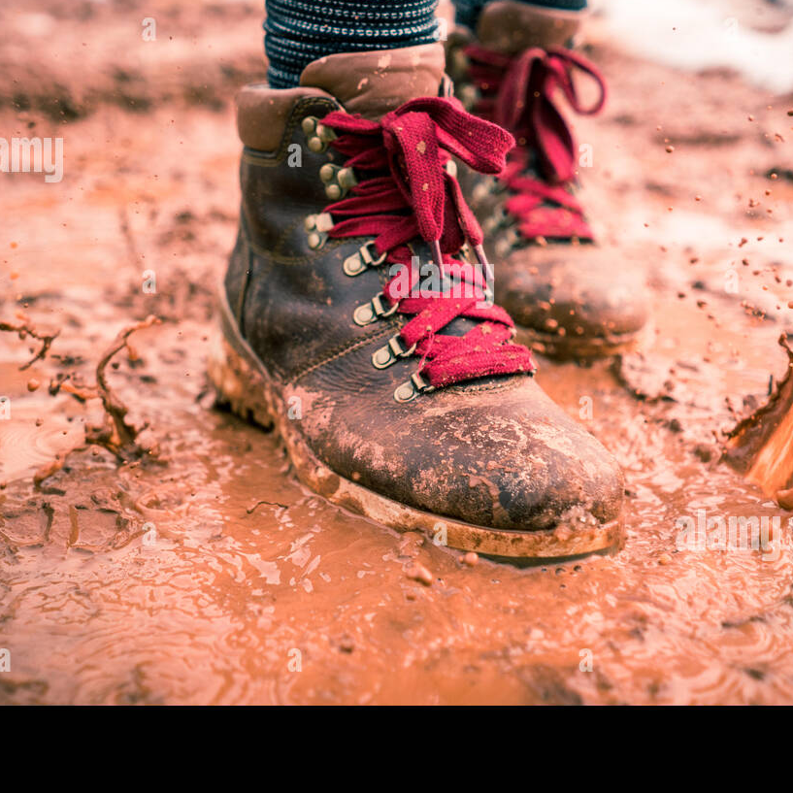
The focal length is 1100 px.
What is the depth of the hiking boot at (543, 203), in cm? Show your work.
Edges: (511, 1), (583, 361)
Physical span: about 19.7 cm
Span in the image = sqrt((583 - 511)^2 + (361 - 1)^2) = 367 px
Distance = focal length * physical span / span in the image = 1100 * 19.7 / 367 = 59.0 cm
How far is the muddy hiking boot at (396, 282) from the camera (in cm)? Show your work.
Edges: (338, 53), (505, 559)
Physical span: about 21.6 cm
Span in the image = sqrt((505 - 338)^2 + (559 - 53)^2) = 533 px
Distance = focal length * physical span / span in the image = 1100 * 21.6 / 533 = 44.6 cm
